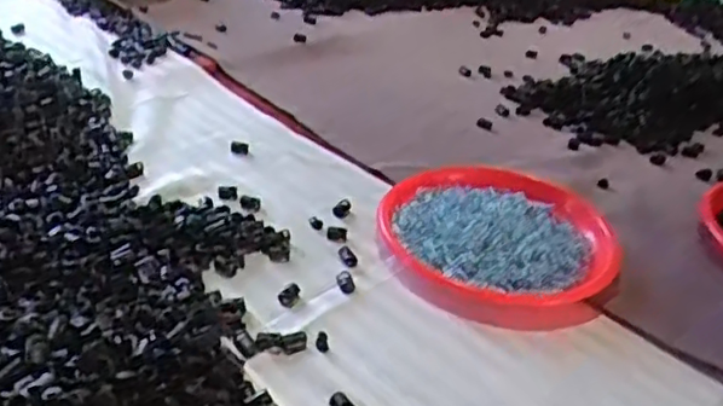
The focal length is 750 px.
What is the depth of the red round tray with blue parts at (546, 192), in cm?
72.1
